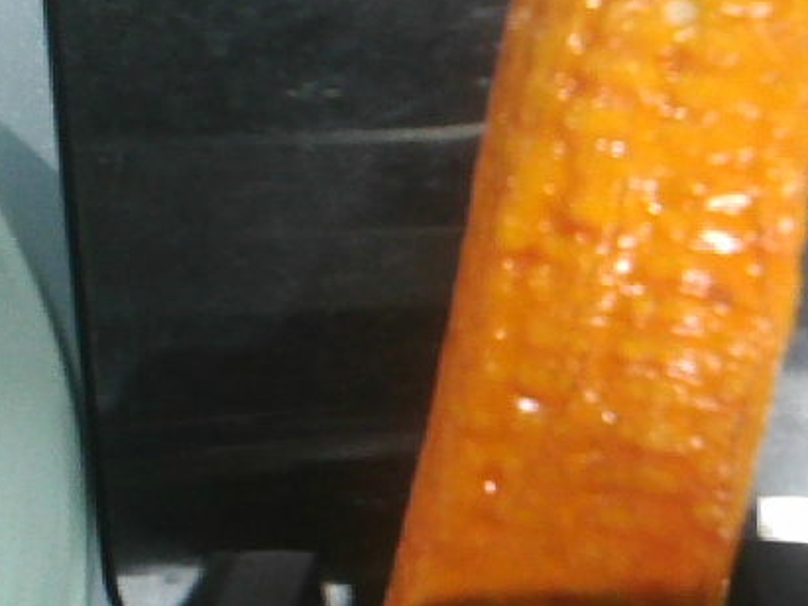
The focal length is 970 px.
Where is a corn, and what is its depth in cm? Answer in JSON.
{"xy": [628, 292], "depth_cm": 9.5}
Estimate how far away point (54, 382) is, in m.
0.14
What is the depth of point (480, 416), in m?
0.10
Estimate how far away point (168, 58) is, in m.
0.13
